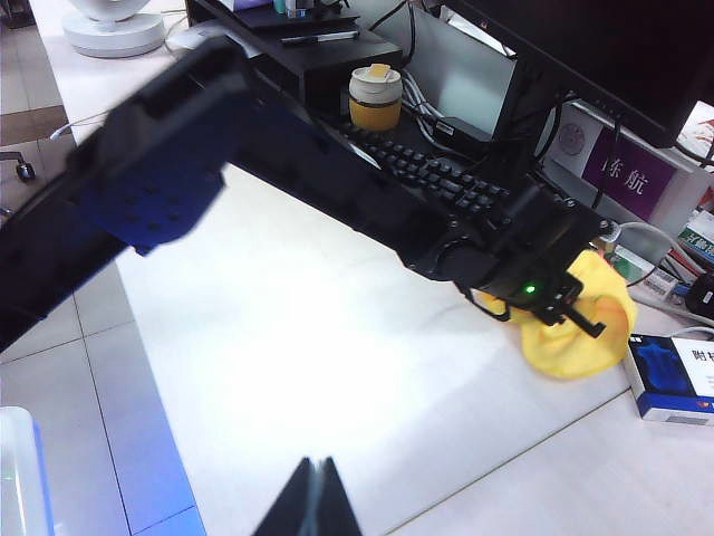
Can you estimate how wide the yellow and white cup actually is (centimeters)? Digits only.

8.2

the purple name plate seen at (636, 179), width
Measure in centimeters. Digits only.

10.2

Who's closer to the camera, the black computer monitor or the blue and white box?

black computer monitor

